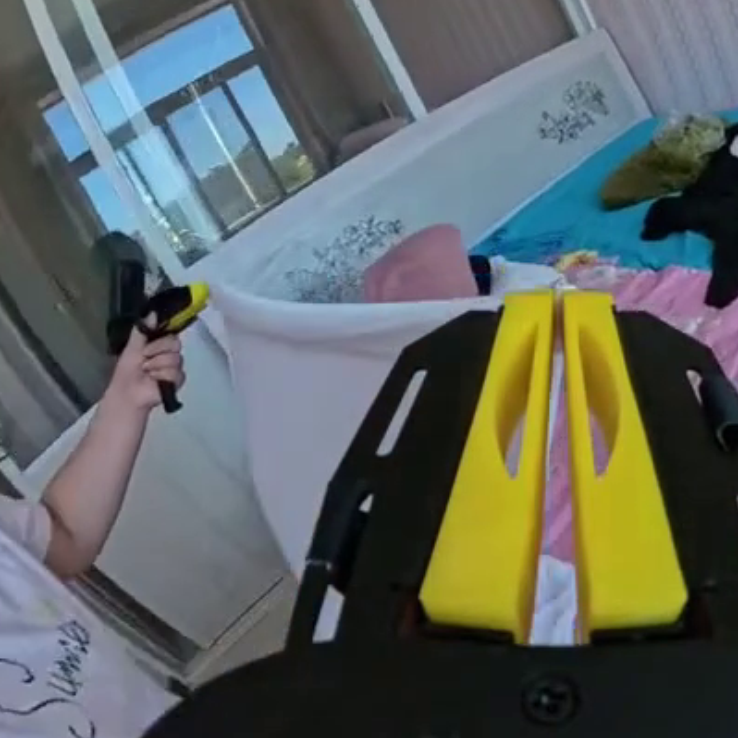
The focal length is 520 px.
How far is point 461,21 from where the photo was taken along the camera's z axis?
6.446 feet

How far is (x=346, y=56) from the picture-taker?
191.6 centimetres

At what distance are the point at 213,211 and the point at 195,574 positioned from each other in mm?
1427

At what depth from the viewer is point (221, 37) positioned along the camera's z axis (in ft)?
5.84

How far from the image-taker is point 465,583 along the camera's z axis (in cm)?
6.6

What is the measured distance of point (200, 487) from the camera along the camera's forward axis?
2061 millimetres

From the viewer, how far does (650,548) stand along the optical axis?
0.06 m

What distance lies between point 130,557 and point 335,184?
1655mm

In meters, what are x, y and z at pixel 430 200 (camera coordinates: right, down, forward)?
(0.214, -0.641, 1.924)

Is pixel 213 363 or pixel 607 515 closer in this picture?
pixel 607 515

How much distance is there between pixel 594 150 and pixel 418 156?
0.88 metres

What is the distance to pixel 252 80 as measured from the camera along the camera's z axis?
6.112 ft

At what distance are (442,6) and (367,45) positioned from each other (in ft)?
1.42

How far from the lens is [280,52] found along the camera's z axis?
6.106 feet

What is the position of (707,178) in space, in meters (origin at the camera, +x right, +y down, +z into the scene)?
(1.027, -0.589, 1.289)

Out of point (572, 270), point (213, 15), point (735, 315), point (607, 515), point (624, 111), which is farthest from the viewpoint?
point (624, 111)

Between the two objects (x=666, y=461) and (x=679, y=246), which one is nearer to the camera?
(x=666, y=461)

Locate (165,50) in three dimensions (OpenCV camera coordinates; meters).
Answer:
(-0.855, -1.123, 1.727)

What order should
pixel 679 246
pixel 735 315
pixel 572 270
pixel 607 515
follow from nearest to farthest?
pixel 607 515 < pixel 735 315 < pixel 679 246 < pixel 572 270

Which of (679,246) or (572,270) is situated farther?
(572,270)

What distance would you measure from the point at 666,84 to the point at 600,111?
41.2cm

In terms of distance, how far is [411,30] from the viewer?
192.7 cm

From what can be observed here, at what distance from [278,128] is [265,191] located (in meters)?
0.25
